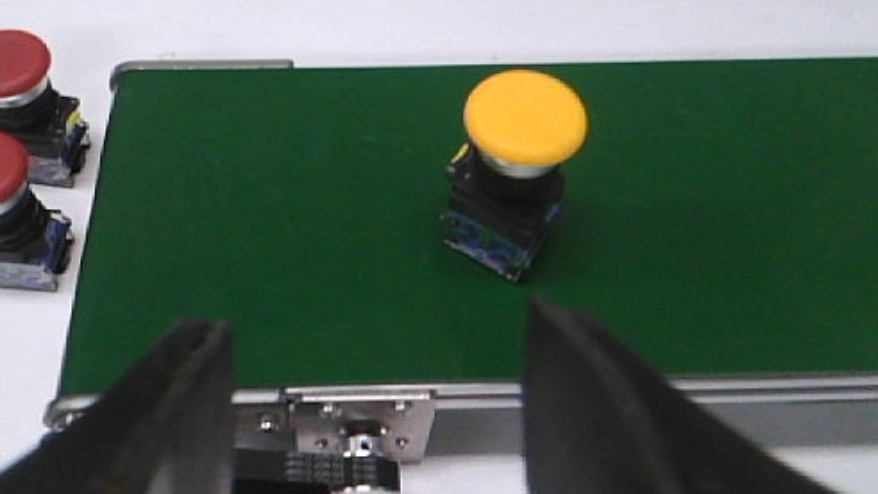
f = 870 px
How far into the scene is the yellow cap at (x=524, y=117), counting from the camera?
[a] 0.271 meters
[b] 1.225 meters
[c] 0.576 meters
a
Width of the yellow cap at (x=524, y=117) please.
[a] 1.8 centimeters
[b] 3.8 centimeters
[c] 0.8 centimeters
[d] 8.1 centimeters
b
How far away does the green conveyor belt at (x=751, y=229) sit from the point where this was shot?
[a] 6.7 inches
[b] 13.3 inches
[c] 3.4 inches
b
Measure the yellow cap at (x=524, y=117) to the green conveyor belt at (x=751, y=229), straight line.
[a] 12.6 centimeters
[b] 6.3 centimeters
a
